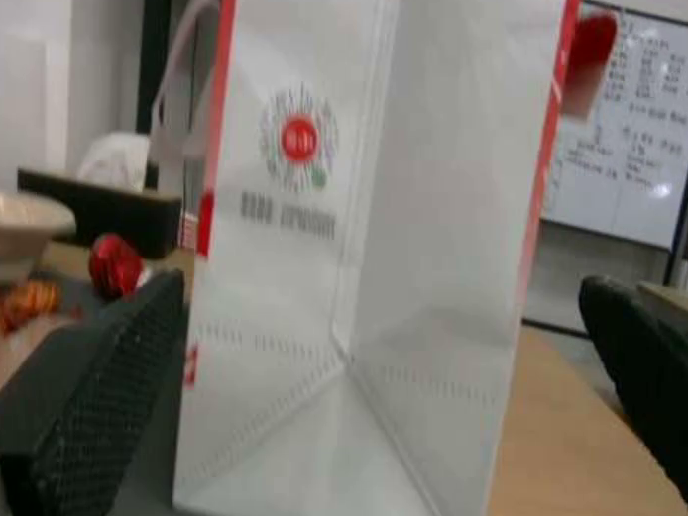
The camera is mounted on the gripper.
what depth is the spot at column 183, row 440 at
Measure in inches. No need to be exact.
12in, roughly.

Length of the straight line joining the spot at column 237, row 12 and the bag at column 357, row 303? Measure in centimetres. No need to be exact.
I get 14cm.

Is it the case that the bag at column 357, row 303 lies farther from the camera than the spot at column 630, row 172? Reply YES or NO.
NO

